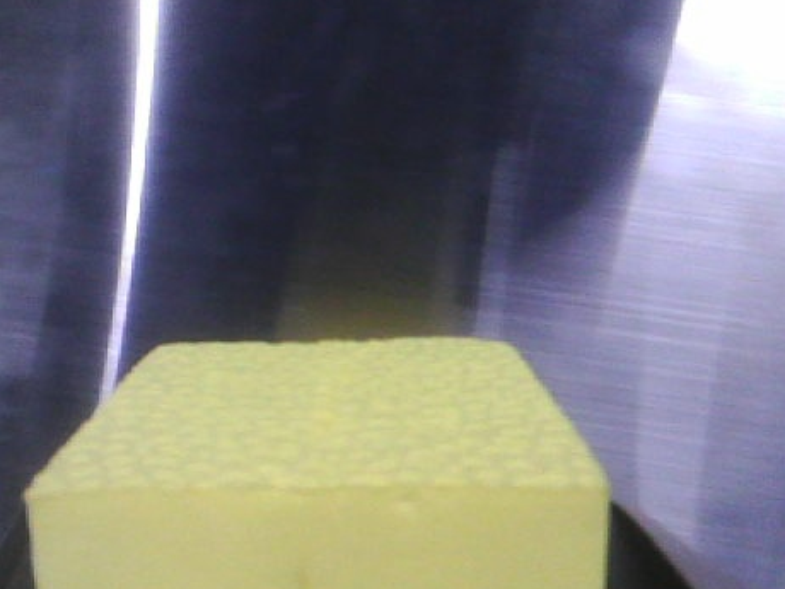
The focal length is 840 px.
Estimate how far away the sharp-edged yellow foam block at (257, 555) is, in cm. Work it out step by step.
Physical size ≈ 5.2 cm
Opposite edges: (34, 555), (603, 555)
Apparent size = 603 − 34 = 569 px
Distance from the camera = focal length × physical size / apparent size = 840 × 5.2 / 569 = 7.7 cm
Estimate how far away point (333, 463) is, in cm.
7.9
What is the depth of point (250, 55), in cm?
19.7
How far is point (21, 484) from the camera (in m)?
0.18
